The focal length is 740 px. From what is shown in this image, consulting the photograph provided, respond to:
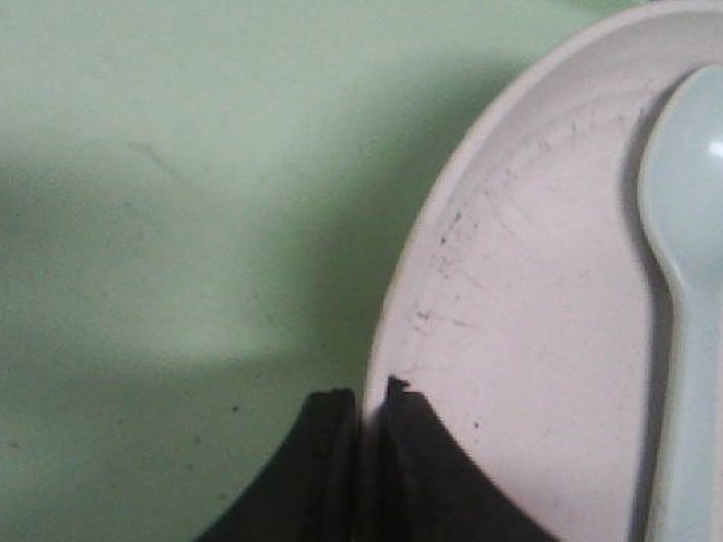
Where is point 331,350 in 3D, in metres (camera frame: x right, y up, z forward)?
(-0.007, -0.018, 0.169)

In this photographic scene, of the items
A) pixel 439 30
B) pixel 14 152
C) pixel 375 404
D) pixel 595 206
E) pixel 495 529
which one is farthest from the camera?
pixel 439 30

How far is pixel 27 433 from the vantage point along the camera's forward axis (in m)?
0.132

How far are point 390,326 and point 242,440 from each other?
0.049m

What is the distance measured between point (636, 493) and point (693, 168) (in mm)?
80

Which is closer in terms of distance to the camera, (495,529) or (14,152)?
(495,529)

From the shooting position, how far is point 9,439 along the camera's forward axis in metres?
0.130

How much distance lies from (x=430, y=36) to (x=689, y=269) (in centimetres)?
9.5

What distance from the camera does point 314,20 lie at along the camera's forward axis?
7.50 inches

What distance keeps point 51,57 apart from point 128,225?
37 millimetres

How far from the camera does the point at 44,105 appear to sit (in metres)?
0.148

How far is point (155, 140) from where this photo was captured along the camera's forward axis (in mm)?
159

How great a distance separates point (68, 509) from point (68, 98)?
0.080 meters

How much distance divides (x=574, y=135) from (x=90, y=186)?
0.345 ft

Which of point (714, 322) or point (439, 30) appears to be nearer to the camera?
point (714, 322)

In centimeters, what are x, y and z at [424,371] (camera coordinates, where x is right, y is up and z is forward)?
(1.2, -1.9, 14.2)

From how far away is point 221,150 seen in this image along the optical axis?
0.167 metres

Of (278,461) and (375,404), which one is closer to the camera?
(278,461)

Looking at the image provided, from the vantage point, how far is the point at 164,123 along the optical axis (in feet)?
0.527

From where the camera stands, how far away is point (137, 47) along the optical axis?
162 millimetres

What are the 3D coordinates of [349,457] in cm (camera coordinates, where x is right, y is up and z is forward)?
(-0.2, -2.8, 11.0)

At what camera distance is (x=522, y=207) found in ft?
0.527

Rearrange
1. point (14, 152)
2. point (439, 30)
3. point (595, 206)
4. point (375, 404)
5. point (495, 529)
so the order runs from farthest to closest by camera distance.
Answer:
point (439, 30) → point (595, 206) → point (14, 152) → point (375, 404) → point (495, 529)
